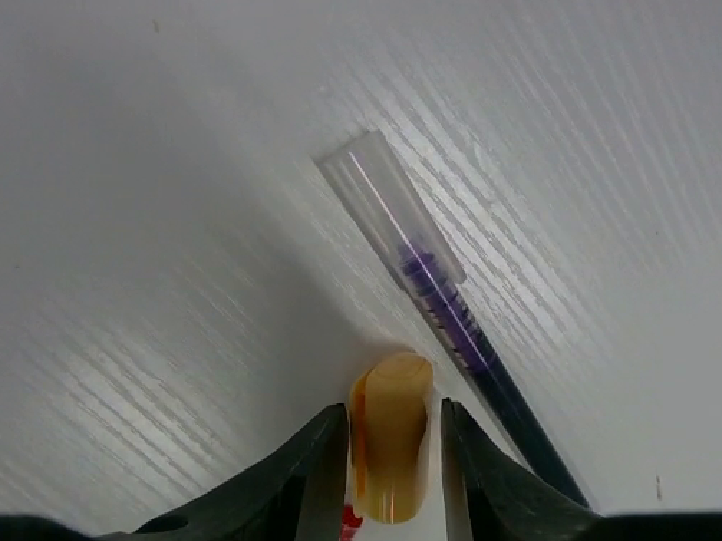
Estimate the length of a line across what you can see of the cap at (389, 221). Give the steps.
Physical size ≈ 1.5 cm
Opposite edges: (366, 237), (421, 200)
Size in the image = √((421 − 366)² + (237 − 200)²) = 66 px
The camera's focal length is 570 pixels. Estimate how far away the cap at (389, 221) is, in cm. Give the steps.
Distance = focal length × physical size ÷ size in the image = 570 × 1.5 ÷ 66 = 13.0 cm
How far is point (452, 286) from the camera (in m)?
0.14
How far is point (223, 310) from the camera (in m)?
0.13
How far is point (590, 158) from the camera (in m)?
0.14
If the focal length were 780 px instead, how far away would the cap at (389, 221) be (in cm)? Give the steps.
Distance = focal length × physical size ÷ size in the image = 780 × 1.5 ÷ 66 = 17.7 cm
